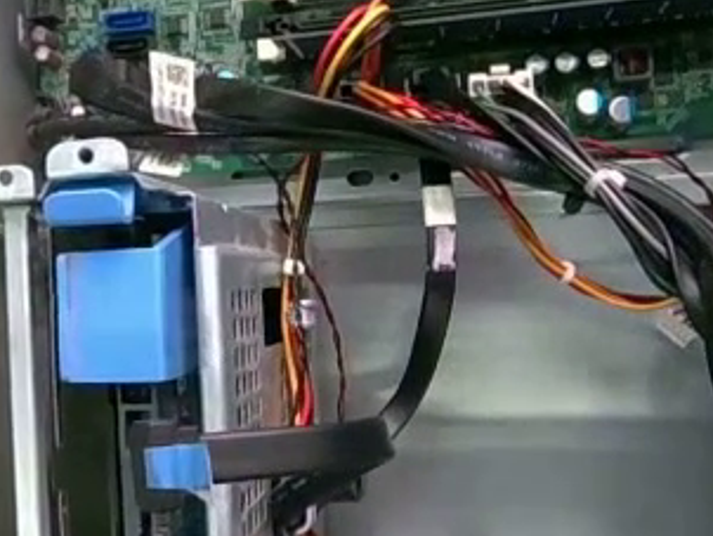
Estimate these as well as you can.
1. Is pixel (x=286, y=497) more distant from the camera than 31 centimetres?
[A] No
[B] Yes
A
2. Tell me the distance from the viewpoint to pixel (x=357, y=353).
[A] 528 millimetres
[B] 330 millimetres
B
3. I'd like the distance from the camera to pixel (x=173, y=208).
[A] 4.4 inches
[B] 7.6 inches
B
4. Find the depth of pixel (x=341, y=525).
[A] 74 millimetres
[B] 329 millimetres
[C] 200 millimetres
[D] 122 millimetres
B
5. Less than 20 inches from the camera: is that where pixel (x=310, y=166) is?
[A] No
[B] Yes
B
